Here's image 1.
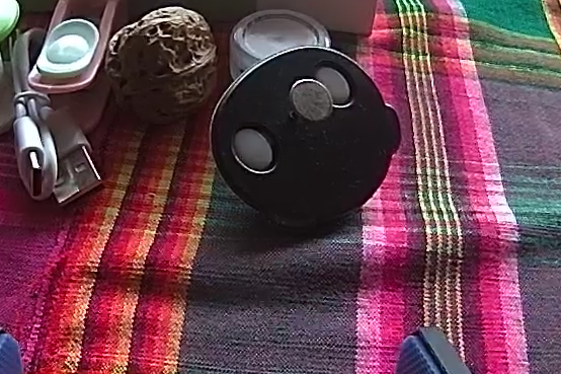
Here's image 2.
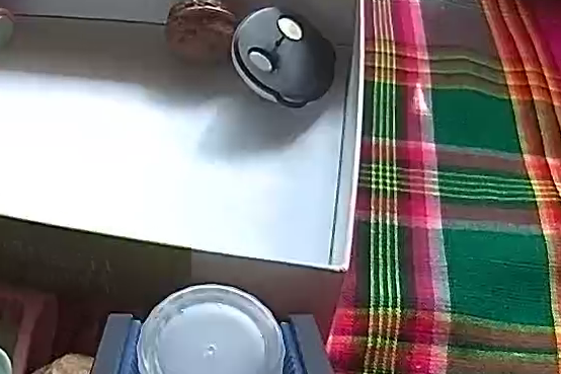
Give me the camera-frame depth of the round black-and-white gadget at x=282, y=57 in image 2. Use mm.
227 mm

